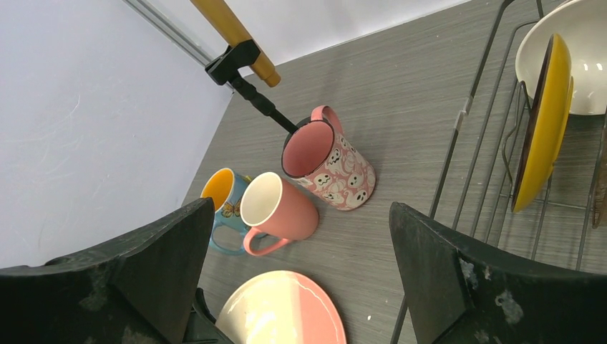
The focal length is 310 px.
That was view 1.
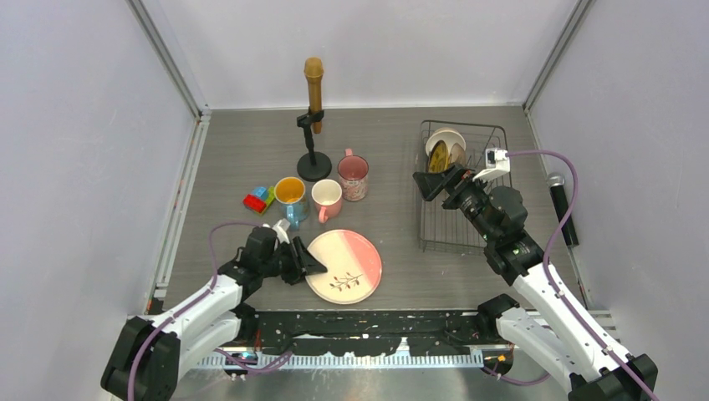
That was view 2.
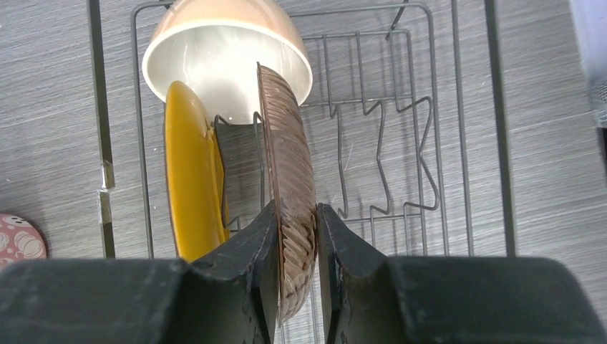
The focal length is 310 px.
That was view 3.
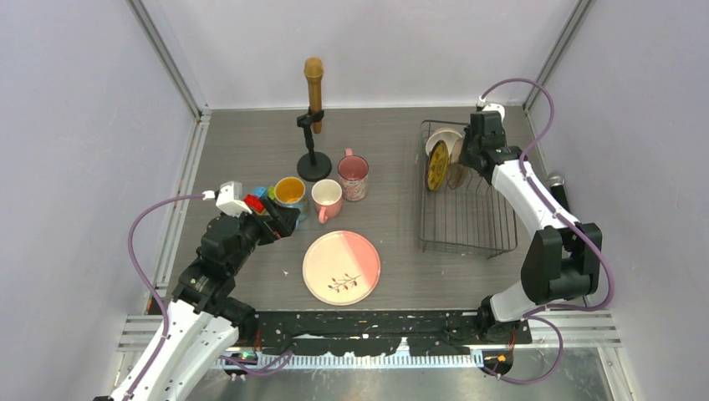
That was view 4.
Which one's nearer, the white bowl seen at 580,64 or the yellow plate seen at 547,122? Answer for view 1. the yellow plate
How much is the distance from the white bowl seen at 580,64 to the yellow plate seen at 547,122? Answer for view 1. about 17.0 cm
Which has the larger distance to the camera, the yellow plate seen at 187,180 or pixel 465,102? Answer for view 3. pixel 465,102
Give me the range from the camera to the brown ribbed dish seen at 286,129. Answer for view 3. about 13.5 cm
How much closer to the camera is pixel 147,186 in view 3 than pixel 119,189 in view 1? 44.3 cm
